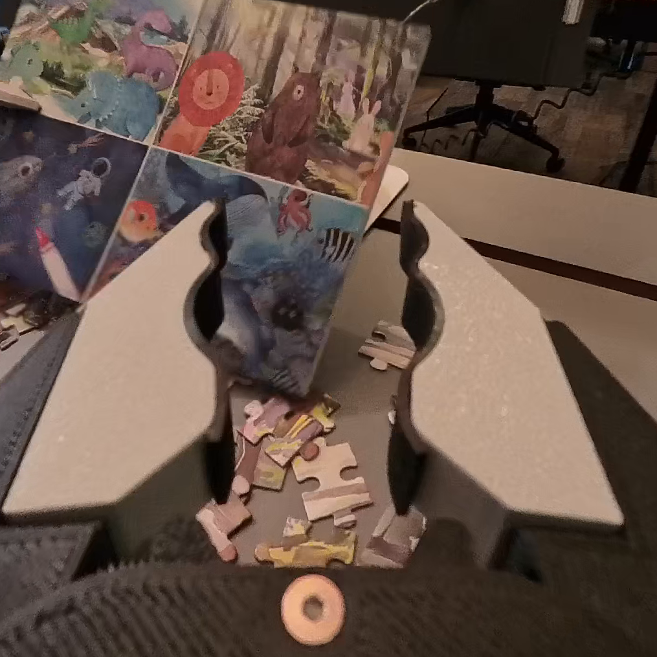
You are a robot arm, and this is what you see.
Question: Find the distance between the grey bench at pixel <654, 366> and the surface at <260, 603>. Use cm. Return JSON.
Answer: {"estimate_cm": 33.9}

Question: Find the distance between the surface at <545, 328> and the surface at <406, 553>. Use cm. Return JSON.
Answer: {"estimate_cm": 17.6}

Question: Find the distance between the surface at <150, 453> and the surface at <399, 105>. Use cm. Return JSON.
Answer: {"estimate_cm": 25.7}

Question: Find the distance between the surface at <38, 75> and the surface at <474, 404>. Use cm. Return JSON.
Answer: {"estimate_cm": 39.8}

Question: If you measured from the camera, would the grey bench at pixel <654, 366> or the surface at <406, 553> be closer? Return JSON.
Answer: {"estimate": "surface at <406, 553>"}

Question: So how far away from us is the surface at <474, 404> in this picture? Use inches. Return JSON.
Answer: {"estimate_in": 3.1}

